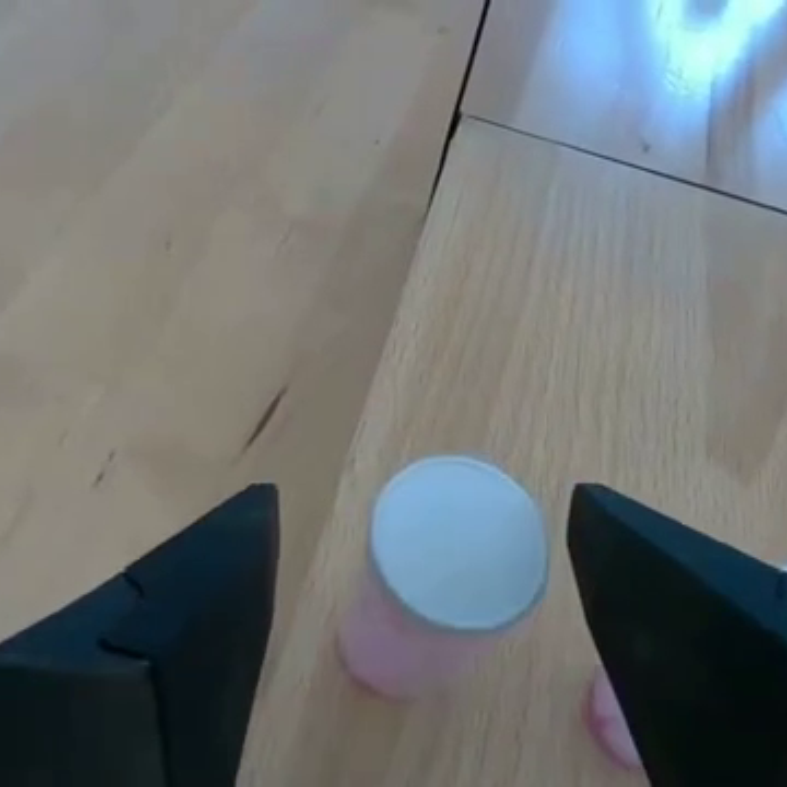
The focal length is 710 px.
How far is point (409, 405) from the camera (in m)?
0.187
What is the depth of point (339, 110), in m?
0.321
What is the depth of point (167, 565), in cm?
7.5
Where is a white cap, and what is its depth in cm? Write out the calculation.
Location: (460, 543)
Edges: (370, 544), (547, 544)
Size in pixels = 547 − 370 = 177 px
True size ≈ 2.6 cm
Depth = focal length × true size ÷ size in pixels = 710 × 2.6 ÷ 177 = 10.4 cm
